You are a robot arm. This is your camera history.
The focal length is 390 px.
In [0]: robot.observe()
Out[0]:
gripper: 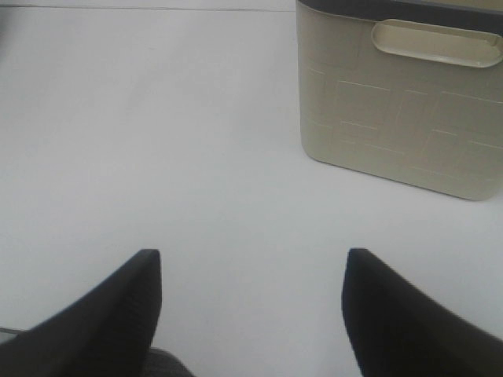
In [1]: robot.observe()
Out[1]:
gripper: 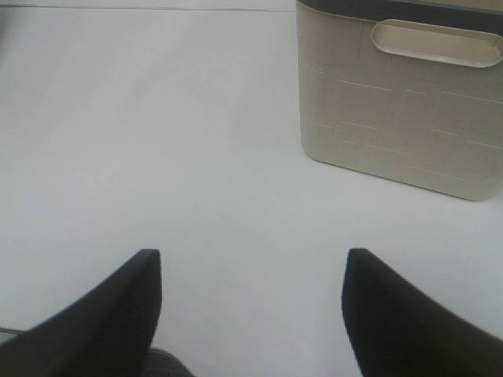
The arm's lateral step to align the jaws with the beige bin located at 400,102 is 5.2 inches right.
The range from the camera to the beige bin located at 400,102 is 13.4 inches.
